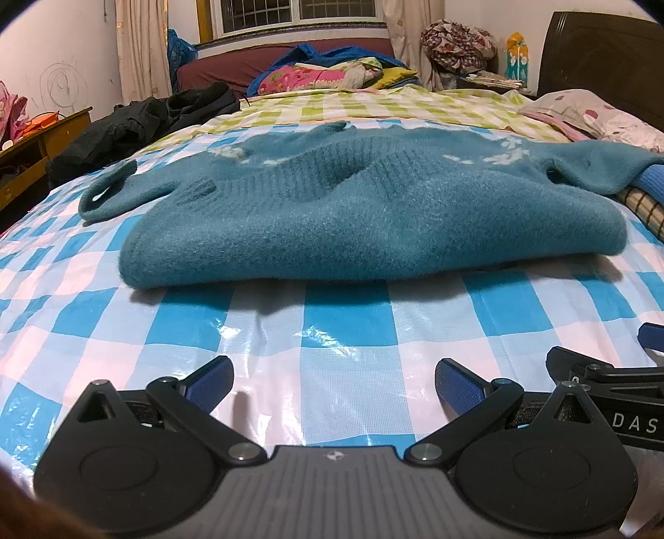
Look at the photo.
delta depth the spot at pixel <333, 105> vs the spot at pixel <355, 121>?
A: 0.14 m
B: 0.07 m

A: 0.14 m

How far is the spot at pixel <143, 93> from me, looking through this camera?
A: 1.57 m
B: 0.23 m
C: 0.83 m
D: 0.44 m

A: 1.57 m

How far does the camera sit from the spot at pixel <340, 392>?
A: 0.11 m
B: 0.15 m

B: 0.15 m

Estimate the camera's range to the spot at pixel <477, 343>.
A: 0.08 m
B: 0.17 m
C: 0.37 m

B: 0.17 m

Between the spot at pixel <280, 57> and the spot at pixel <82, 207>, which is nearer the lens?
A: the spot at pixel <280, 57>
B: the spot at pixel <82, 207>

B: the spot at pixel <82, 207>

